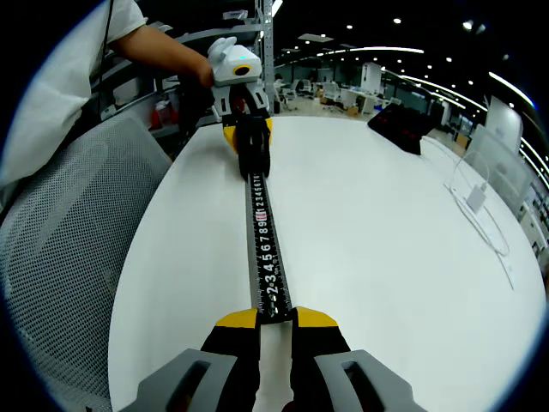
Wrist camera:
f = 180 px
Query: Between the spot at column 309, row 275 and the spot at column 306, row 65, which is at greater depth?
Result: the spot at column 306, row 65
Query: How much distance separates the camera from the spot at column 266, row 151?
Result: 9.5 in
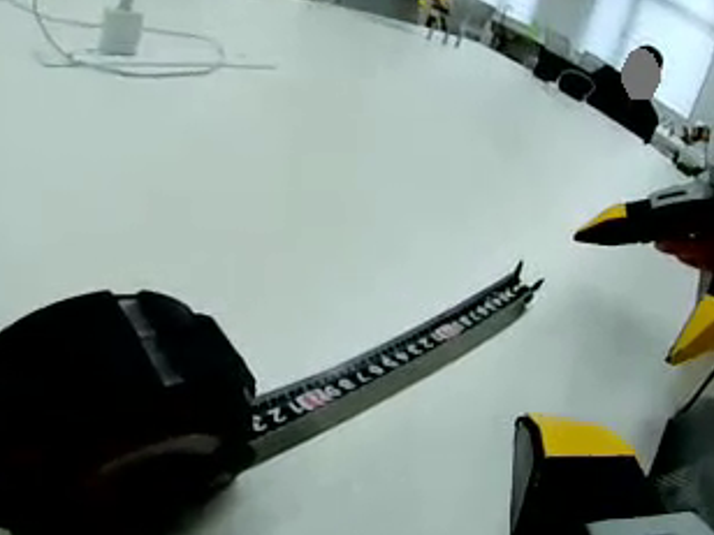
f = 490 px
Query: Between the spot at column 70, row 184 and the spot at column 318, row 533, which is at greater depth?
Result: the spot at column 70, row 184
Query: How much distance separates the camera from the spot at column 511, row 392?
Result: 10.8 in
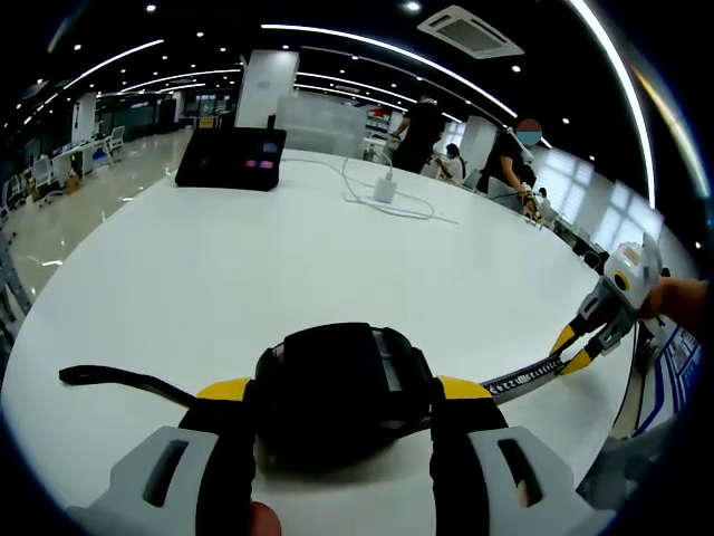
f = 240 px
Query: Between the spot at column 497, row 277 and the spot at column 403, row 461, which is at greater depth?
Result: the spot at column 497, row 277
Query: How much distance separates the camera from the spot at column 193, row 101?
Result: 132.7 in
